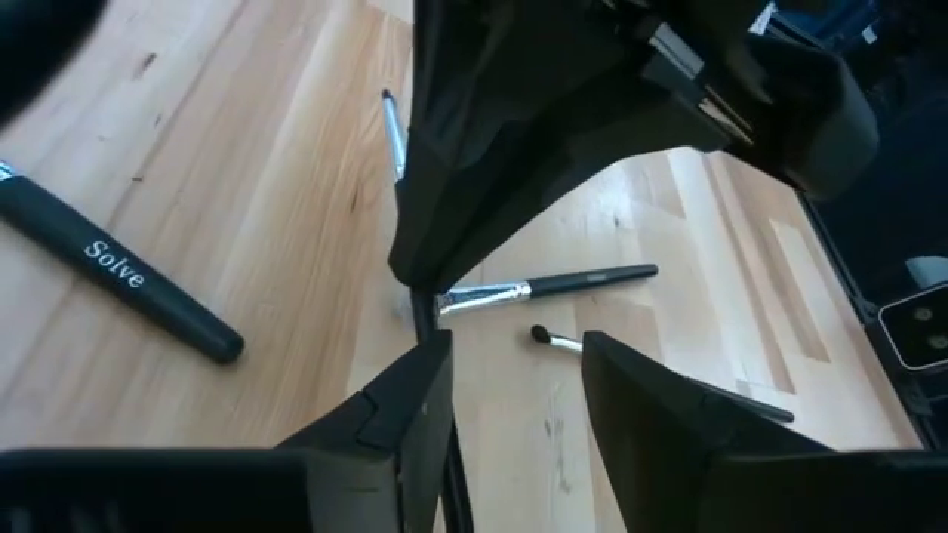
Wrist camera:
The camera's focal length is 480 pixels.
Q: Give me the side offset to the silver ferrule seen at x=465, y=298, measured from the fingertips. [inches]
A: 0.6 in left.
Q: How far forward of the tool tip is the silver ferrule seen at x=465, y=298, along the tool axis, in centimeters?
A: Approximately 7.0 cm.
